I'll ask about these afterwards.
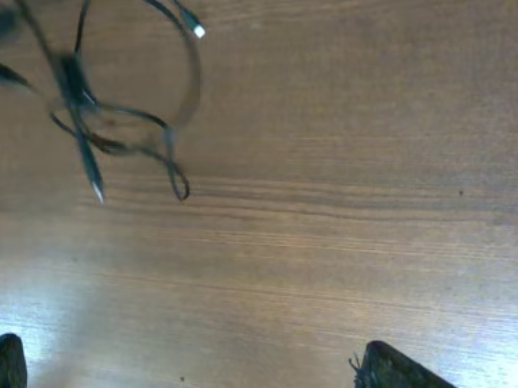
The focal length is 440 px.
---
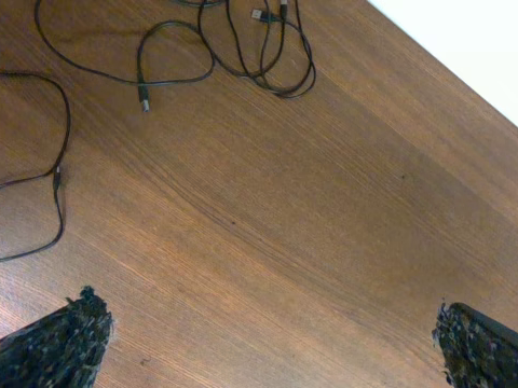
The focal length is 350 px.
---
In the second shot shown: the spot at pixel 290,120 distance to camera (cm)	50.0
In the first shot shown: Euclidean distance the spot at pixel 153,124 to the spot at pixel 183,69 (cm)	6.0
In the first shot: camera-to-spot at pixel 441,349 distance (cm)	38.2
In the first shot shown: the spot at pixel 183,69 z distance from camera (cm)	41.2
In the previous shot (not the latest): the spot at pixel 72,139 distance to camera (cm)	44.0
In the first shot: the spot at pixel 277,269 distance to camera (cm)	40.6
